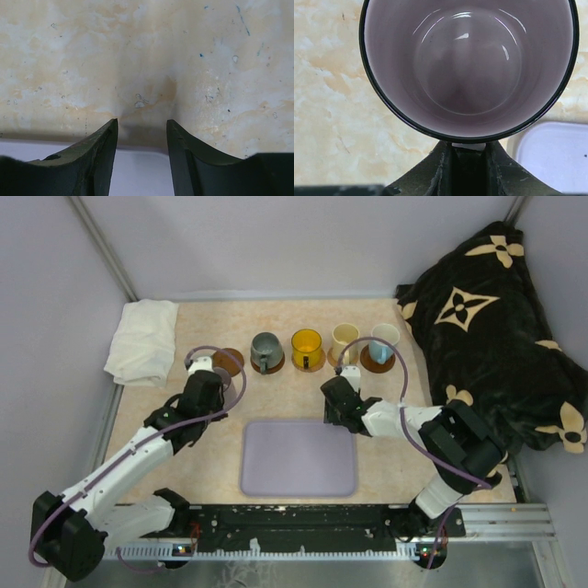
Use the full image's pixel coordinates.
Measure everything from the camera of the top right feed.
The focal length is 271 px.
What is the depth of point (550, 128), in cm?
27.0
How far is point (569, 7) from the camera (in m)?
0.106
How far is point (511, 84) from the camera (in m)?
0.151
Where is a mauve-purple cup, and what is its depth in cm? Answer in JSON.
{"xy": [468, 42], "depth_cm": 15.2}
